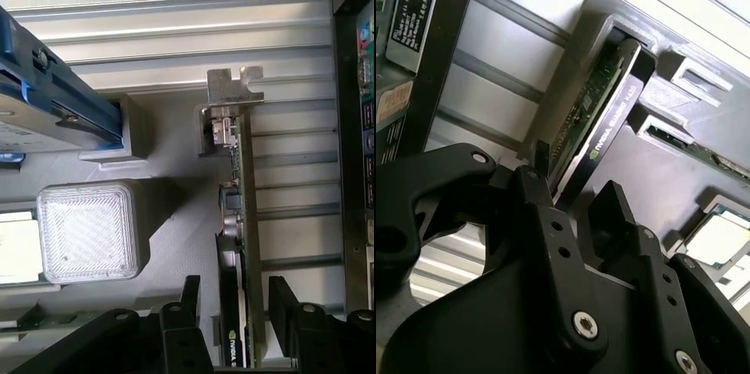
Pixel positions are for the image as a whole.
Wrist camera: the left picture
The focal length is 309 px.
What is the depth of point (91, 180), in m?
0.221
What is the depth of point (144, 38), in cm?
22.4
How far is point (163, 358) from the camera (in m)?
0.081
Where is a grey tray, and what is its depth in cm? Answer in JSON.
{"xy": [175, 226], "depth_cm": 22.5}
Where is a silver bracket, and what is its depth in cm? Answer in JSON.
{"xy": [235, 84], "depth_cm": 10.5}
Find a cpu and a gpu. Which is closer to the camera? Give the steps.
Cpu: at (9, 248), depth ≈ 20.9 cm
Gpu: at (247, 195), depth ≈ 15.1 cm
Compare the depths: 15.1 < 20.9
Closer: gpu
